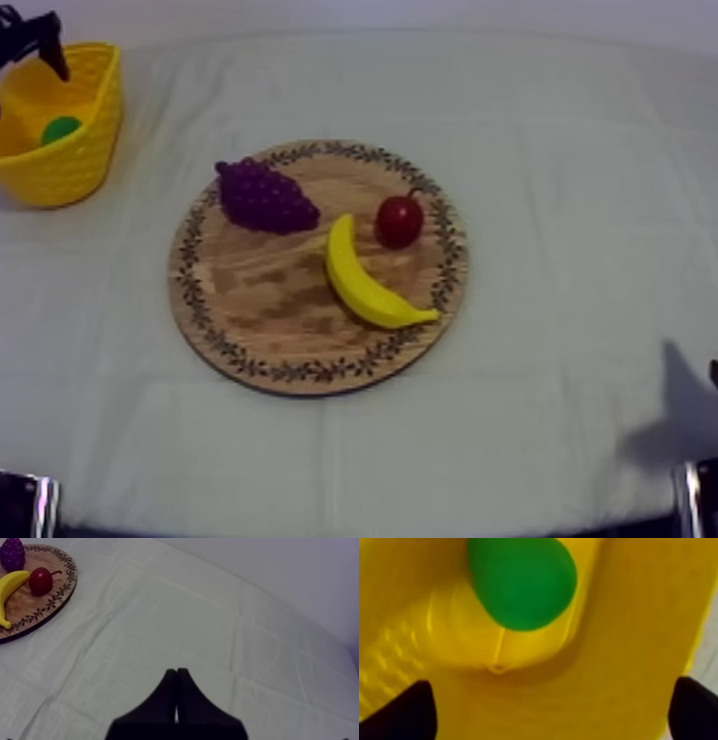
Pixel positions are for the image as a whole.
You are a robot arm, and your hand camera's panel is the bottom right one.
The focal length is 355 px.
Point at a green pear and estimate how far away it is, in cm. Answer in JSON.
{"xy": [519, 573], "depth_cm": 20.5}
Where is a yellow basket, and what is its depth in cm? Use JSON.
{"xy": [645, 608], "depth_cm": 22.9}
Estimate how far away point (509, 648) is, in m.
0.279
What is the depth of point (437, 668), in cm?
25.4
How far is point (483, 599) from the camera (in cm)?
22.4
